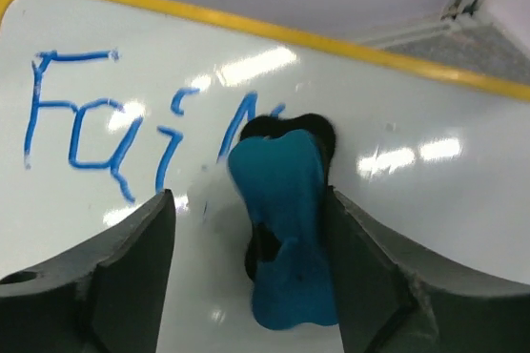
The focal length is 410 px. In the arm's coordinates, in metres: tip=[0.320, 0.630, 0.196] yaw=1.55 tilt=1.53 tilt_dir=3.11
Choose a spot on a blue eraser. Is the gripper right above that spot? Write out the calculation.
Blue eraser: at (284, 210)
Going straight down, the gripper lands at: (248, 199)
Gap right in the image ≈ 0.012 m
Gap up in the image ≈ -0.005 m
Image right, in the arm's axes = (cos(yaw), sin(yaw)) = (cos(1.55), sin(1.55)) = (0.021, 1.000)
Image up, in the arm's axes = (-sin(yaw), cos(yaw)) = (-1.000, 0.021)
Move = gap right × image right + gap up × image up = 0.012 × (0.021, 1.000) + (-0.005) × (-1.000, 0.021) = (0.005, 0.012) m
Target = tip + move = (0.320, 0.630) + (0.005, 0.012) = (0.325, 0.642) m
Distance to move = √(0.005² + 0.012²) = 0.013 m
Lined up (within 0.02 m)? 0.013 < 0.02, so yes
